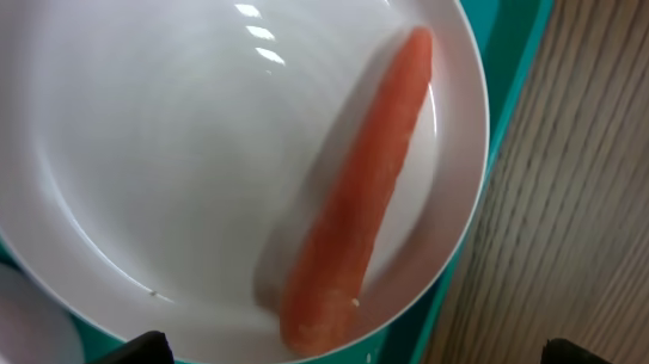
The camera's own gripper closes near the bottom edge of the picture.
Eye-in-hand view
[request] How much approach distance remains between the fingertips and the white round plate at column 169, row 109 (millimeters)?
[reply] about 83 mm
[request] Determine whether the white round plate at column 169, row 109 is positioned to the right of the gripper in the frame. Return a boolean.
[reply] false
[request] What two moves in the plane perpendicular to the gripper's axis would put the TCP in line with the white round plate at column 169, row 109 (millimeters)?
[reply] left: 73 mm / up: 43 mm
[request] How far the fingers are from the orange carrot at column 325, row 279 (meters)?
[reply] about 0.059 m
